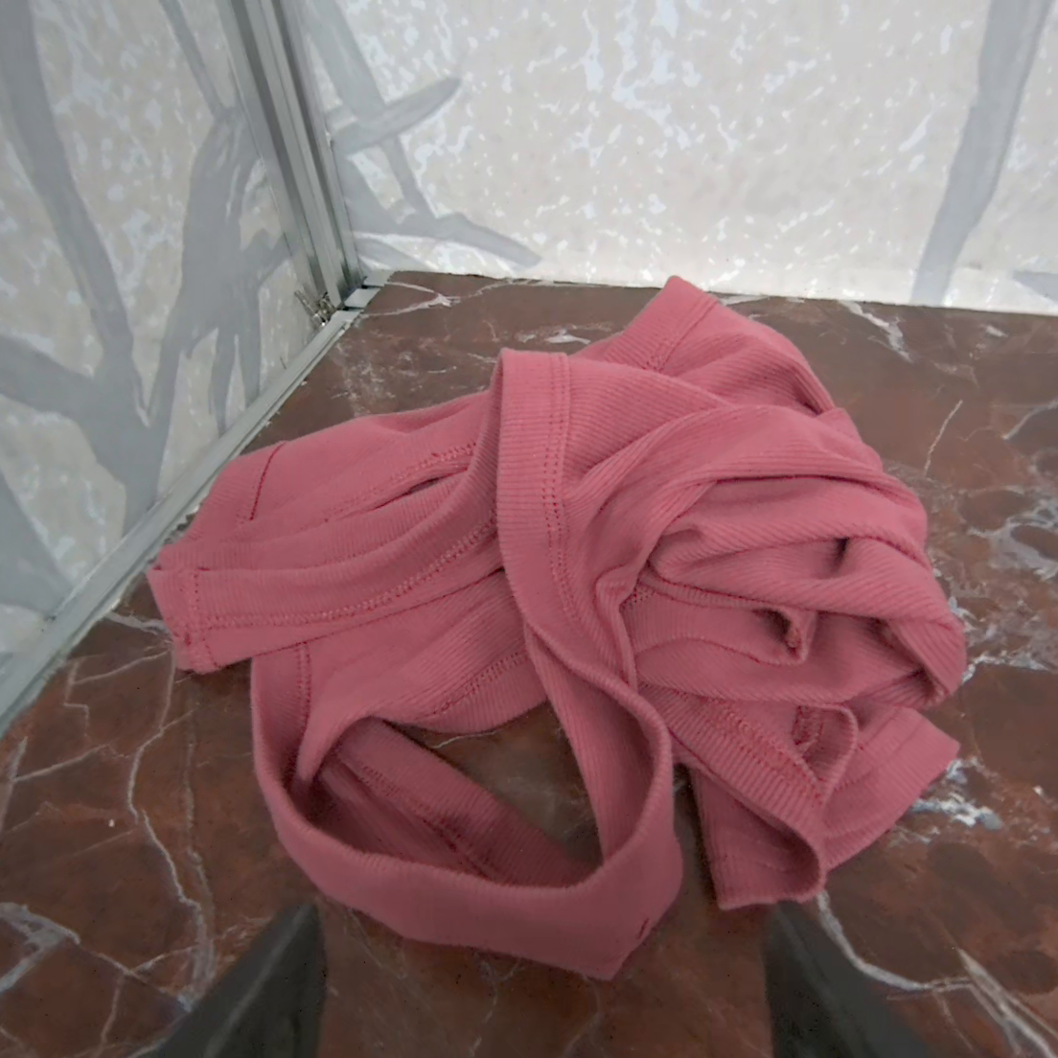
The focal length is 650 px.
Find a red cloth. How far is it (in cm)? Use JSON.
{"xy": [630, 537], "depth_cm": 18.4}
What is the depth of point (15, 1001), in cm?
16.0
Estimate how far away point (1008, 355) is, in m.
0.33
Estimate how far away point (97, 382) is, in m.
0.32
